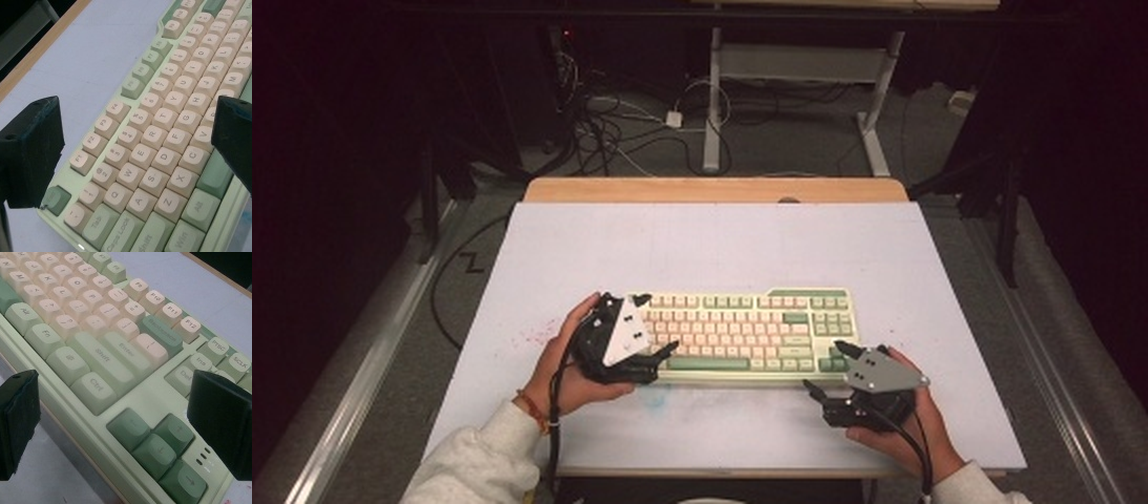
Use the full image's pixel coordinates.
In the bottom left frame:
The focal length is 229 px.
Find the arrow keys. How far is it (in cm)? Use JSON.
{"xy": [160, 443], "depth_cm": 11.7}
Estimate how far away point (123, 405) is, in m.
0.13
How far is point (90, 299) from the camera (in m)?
0.18
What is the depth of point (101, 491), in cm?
12.4
